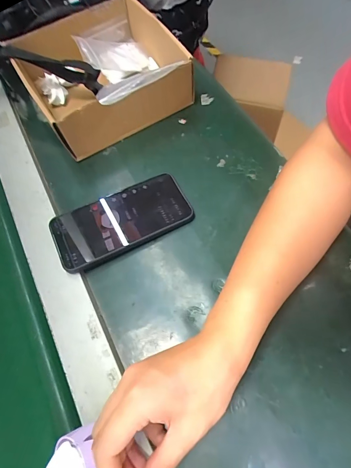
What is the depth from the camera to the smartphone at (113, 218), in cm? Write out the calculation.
Opposite edges: (57, 251), (185, 198)
Actual size across the line of sight: about 16.9 cm
Apparent size = sqrt((185 - 57)^2 + (251 - 198)^2) = 139 px
Focal length: about 290 px
Depth = focal length * actual size / apparent size = 290 * 16.9 / 139 = 35.3 cm
